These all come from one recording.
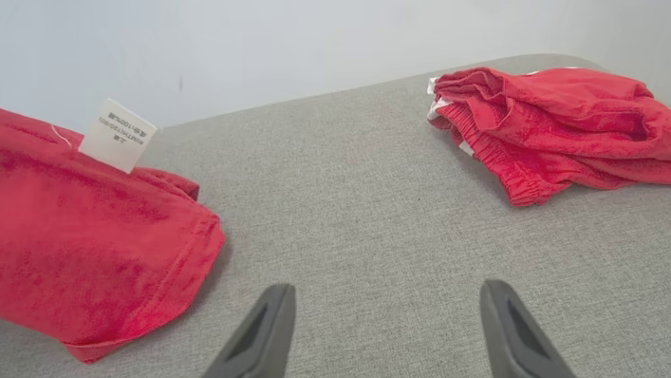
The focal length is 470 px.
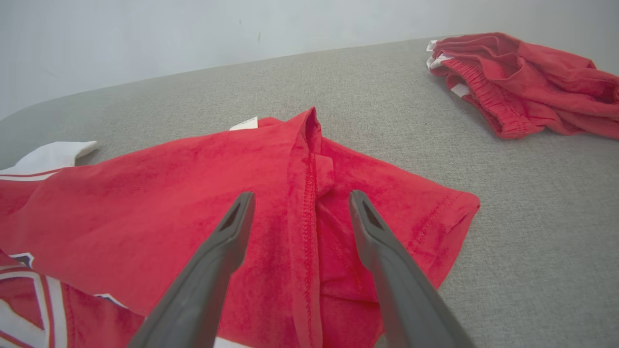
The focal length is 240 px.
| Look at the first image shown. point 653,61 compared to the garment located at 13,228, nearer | the garment located at 13,228 |
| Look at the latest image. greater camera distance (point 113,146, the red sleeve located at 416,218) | point 113,146 |
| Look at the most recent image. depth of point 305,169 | 171 mm |
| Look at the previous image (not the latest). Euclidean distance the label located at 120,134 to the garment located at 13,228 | 66 mm |
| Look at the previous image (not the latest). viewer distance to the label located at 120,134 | 258 mm |
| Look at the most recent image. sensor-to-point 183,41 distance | 533 mm |
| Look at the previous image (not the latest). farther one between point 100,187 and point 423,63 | point 423,63 |
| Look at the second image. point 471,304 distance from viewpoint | 133 mm |
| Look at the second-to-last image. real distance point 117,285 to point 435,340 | 158 mm |
